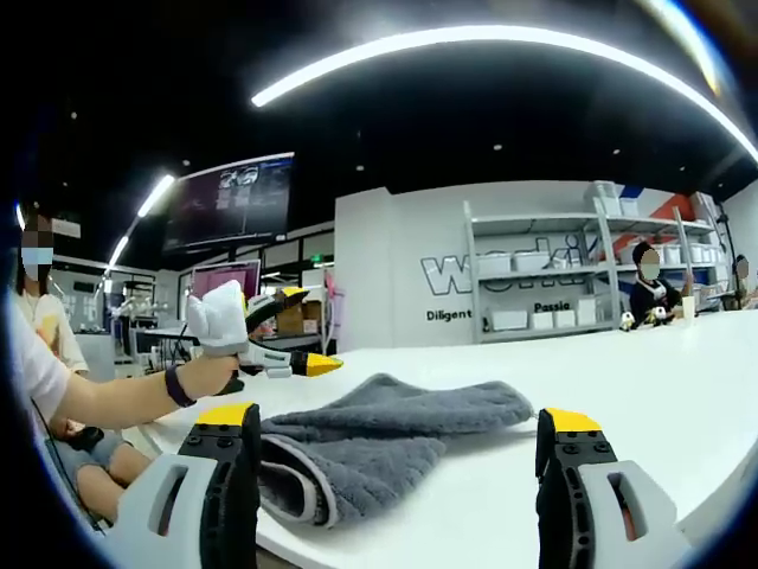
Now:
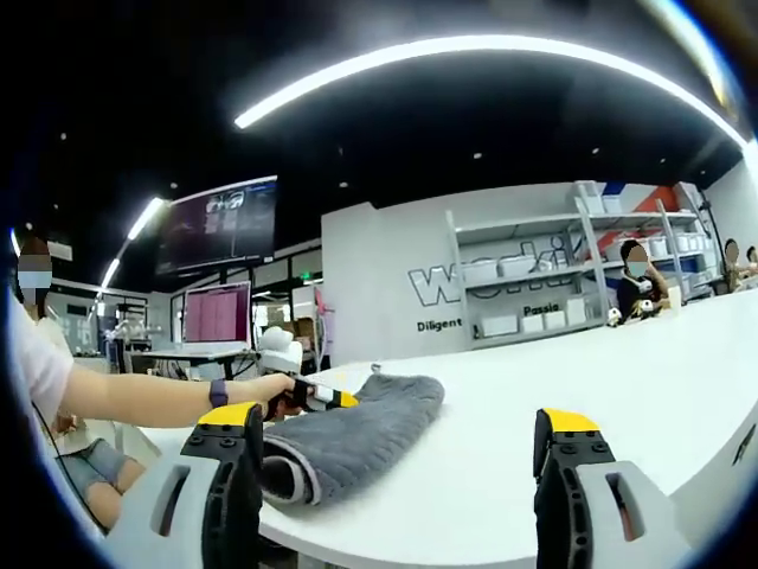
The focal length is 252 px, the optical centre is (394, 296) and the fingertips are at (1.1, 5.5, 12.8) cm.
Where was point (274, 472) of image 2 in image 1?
[280, 482]
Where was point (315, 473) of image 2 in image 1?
[331, 489]
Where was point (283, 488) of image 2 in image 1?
[290, 503]
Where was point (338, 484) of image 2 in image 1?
[356, 502]
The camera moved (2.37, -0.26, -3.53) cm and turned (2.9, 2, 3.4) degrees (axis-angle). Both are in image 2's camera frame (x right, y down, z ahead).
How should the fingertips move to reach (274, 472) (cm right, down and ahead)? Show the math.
Same point in image 1: (280, 482)
Lens distortion: large, but it mostly cancels out here
With the camera's turn undone = (280, 482) rotated by (-2.9, -2, -3.4) degrees = (277, 513)
Shift in y = 513 − 472 = 41 px
Pixels from centre = 513 − 296 = 217 px
Depth = (focal length × move down − pixels from centre × move ahead) ÷ shift = (252 × (-0.26) − 217 × (-3.53)) ÷ 41 = (-65.52 − (-766.01)) ÷ 41 = 700.49 ÷ 41 = 17.1 cm
Right of the camera ≈ -11.1 cm
Down from the camera ≈ 16.3 cm
Offset = (right, down, depth) − fingertips = (-11.1, 16.3, 17.1) − (1.1, 5.5, 12.8) = (-12.2, 10.8, 4.3) cm
Between the fingers? no
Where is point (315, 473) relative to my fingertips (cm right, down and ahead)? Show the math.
Same point in image 1: (331, 489)
Lens distortion: too large to triangulate
Estimated depth ≈ 15.3 cm
Right of the camera ≈ -6.1 cm
Down from the camera ≈ 13.7 cm
Offset = (right, down, depth) − fingertips = (-6.1, 13.7, 15.3) − (1.1, 5.5, 12.8) = (-7.2, 8.2, 2.5) cm
Between the fingers? no
